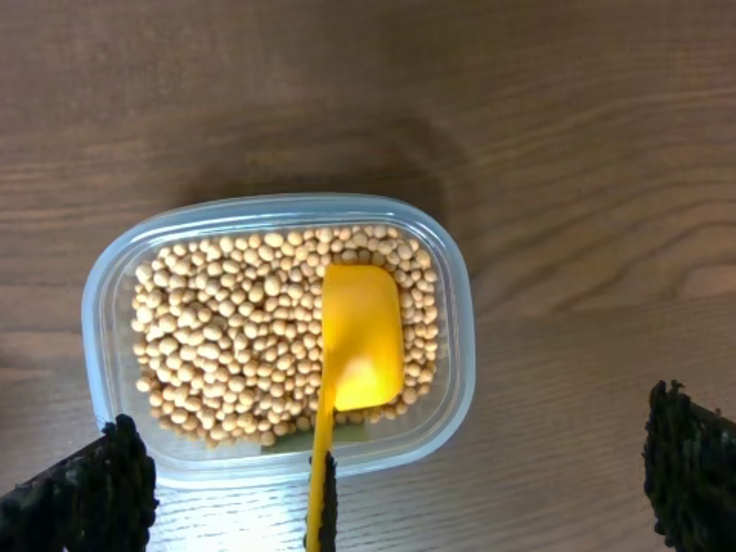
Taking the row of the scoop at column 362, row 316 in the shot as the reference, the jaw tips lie below it.
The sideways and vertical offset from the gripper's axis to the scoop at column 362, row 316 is 0.8 cm left and 3.3 cm down.
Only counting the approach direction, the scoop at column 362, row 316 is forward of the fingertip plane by 11.2 cm.
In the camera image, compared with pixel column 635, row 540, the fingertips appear higher.
